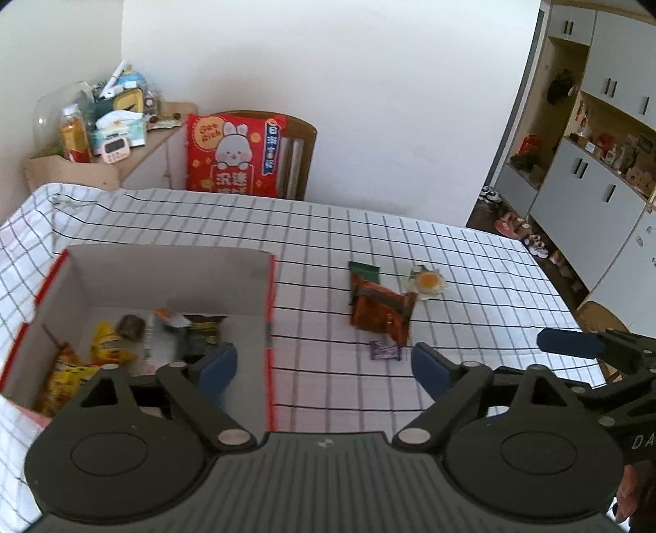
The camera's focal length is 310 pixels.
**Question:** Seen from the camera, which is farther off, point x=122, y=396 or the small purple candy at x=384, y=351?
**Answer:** The small purple candy at x=384, y=351

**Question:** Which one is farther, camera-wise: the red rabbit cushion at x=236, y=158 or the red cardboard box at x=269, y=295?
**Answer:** The red rabbit cushion

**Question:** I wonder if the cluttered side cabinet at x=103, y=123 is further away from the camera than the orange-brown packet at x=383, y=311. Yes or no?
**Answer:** Yes

